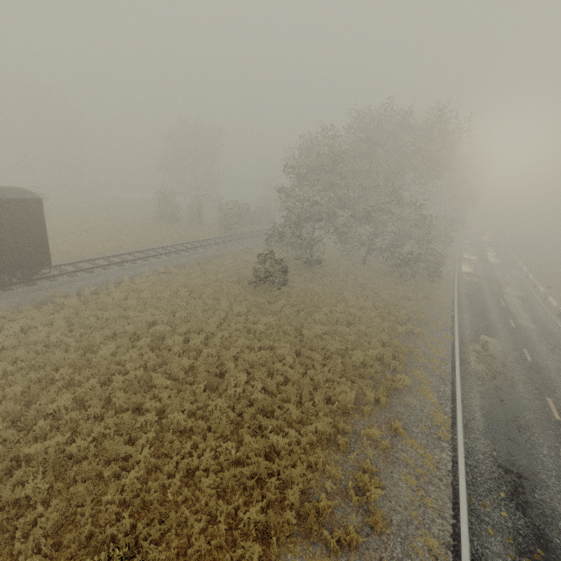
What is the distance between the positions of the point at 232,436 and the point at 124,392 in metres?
4.33

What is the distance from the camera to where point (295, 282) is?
72.7 feet

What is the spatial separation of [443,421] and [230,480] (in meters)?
8.22

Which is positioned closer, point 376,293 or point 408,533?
point 408,533

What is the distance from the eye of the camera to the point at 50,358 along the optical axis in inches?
424

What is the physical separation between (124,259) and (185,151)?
32.3m

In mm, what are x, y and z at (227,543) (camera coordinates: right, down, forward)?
(-1258, 6226, 6652)

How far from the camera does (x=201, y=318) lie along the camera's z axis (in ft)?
50.8

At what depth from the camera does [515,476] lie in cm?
888

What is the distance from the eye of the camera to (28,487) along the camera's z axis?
6.66 meters

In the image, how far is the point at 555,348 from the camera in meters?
17.8

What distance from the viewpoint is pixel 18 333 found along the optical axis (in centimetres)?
1211

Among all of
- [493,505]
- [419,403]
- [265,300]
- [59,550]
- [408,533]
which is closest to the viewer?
[59,550]

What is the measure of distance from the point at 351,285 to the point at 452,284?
12.8 m

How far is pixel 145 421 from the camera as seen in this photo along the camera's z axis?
914 centimetres

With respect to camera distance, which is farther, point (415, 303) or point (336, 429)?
point (415, 303)

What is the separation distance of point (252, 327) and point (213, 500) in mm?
8794

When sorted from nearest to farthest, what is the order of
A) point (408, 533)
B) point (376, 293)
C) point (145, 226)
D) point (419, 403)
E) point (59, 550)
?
point (59, 550) < point (408, 533) < point (419, 403) < point (376, 293) < point (145, 226)

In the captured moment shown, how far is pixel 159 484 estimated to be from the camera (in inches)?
294

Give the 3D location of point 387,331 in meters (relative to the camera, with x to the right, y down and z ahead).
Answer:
(6.39, 3.08, 16.83)

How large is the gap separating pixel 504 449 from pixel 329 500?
685 centimetres

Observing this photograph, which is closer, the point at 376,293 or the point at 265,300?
the point at 265,300
